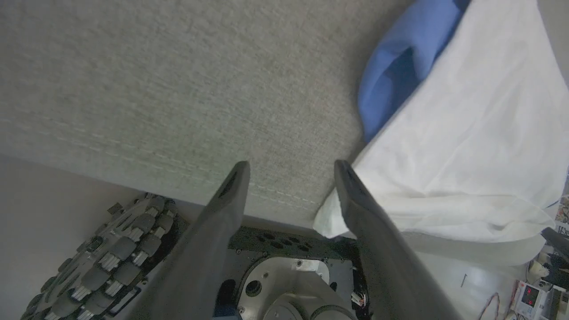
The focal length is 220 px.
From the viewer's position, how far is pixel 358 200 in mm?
85

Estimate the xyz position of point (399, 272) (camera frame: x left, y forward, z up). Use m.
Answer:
(-0.032, 0.059, -0.033)

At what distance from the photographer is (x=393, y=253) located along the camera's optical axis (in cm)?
6.4

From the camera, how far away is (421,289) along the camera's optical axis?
0.053 m

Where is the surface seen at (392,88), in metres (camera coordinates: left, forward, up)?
(-0.085, 0.169, 0.049)

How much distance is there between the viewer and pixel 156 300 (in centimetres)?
5.1

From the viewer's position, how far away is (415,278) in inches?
2.21

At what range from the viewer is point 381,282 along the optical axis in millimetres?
62

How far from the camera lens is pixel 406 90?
0.557 feet

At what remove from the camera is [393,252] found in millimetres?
64

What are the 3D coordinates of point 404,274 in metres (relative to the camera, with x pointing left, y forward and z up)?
(-0.033, 0.058, -0.034)

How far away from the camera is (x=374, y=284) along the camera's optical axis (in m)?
0.067
